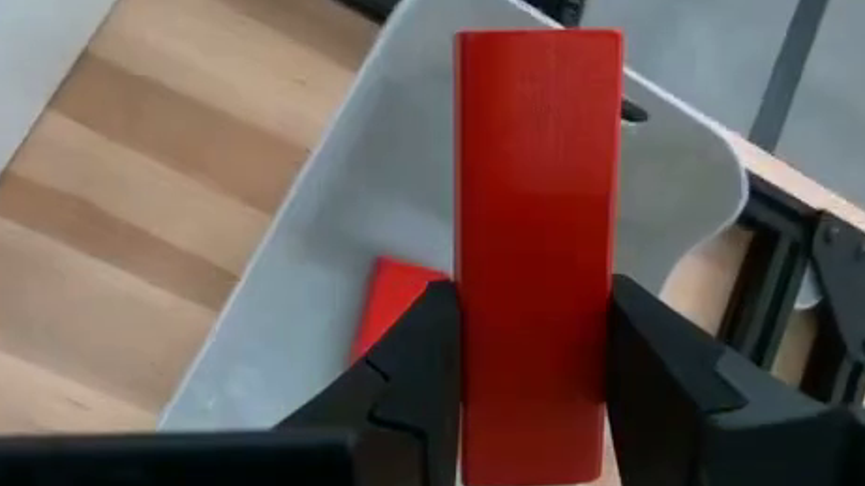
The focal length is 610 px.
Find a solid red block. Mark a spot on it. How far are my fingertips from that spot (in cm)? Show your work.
Where the fingertips would meet: at (525, 303), depth ~ 10.9 cm
Solid red block: at (537, 75), depth ~ 8.7 cm
Forward = object depth - fingertip depth = 8.7 - 10.9 = -2.2 cm
Right of the fingertips ~ 0.0 cm
Down from the fingertips ~ -3.6 cm
Distance = sqrt(forward**2 + right**2 + down**2) = sqrt((-2.2)**2 + 0.0**2 + (-3.6)**2) = 4.2 cm
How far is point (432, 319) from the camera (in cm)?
8.7
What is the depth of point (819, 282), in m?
0.294
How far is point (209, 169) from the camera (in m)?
0.250
